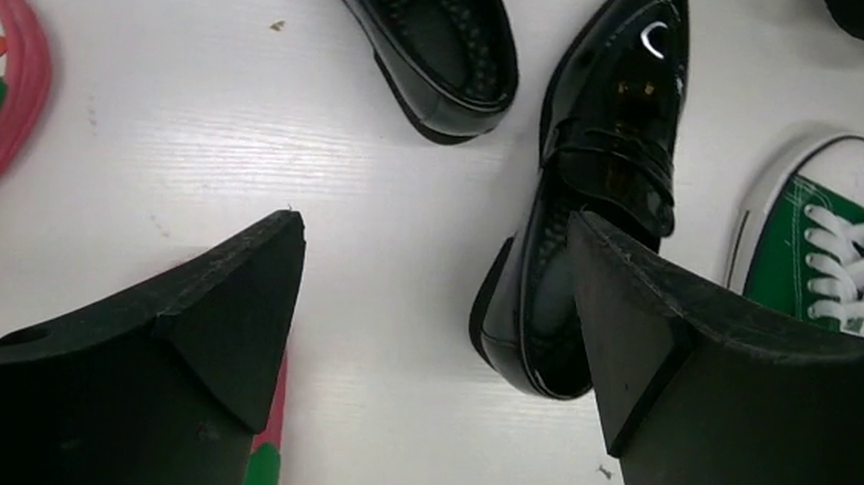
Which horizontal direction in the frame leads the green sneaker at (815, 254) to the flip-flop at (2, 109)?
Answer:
Left.
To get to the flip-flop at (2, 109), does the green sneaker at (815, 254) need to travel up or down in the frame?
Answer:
Up.
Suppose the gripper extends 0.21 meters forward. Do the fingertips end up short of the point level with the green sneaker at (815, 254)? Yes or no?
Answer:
No.
